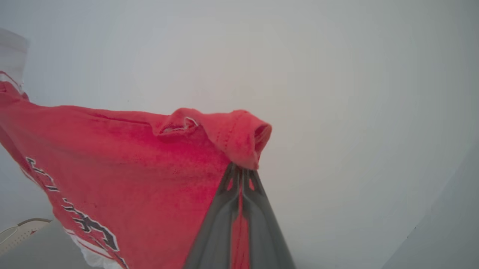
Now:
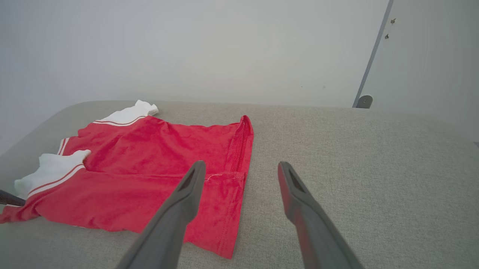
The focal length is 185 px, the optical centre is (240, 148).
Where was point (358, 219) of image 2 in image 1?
out of view
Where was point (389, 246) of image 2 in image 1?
out of view
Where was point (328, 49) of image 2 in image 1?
[377, 237]
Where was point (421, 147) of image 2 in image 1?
out of view
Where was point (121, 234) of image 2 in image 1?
out of view
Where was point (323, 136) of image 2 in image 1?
out of view
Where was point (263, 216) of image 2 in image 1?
out of view
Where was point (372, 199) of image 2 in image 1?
out of view
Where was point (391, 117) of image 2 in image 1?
out of view
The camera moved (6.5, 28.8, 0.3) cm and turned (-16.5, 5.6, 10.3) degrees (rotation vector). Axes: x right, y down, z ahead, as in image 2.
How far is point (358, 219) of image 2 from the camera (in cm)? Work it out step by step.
Match in image 1: out of view, so can't triangulate
Depth by eye ≈ 23.2 cm
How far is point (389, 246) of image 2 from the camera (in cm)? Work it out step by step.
Match in image 1: out of view, so can't triangulate
Depth by eye ≈ 20.8 cm
